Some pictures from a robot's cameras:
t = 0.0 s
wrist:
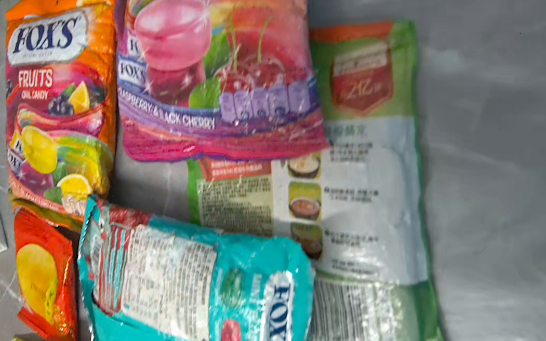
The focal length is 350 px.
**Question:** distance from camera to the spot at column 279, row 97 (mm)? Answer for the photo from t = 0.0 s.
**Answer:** 143 millimeters

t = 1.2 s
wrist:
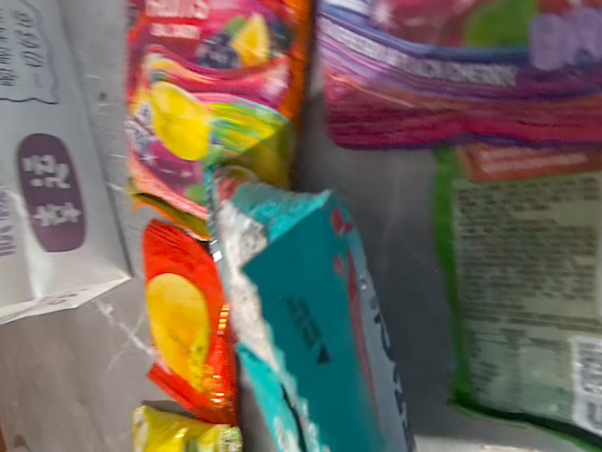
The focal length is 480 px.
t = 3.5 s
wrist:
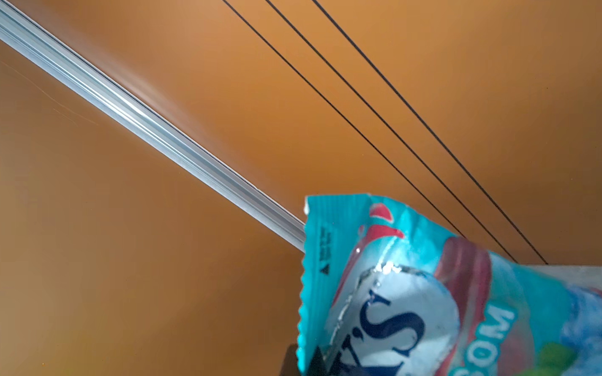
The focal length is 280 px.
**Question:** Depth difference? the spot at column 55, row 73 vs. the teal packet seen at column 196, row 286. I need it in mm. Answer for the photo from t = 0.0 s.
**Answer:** 44 millimeters

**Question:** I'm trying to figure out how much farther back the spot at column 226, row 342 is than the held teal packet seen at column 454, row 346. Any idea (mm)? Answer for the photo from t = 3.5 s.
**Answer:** 466 millimeters

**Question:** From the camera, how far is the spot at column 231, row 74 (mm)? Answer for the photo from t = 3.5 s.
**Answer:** 371 millimeters

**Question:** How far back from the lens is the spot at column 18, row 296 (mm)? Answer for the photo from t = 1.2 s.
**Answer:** 315 millimeters

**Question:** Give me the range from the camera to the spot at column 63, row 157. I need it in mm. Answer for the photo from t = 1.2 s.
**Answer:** 335 millimeters

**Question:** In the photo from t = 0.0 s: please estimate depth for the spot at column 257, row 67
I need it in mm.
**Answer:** 143 millimeters

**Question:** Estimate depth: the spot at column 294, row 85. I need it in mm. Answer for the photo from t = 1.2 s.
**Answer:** 193 millimeters

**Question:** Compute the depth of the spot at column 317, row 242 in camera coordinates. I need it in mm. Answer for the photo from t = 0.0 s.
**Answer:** 161 millimeters

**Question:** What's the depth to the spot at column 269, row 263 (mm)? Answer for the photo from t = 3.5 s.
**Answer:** 638 millimeters

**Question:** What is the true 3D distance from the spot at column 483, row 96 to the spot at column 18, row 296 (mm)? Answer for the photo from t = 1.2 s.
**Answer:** 292 millimeters

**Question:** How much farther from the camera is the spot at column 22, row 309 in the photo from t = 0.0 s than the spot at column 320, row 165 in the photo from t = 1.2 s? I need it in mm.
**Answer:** 91 millimeters

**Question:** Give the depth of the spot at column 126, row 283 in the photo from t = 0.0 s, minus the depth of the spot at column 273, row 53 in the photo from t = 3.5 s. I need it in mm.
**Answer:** -128 millimeters

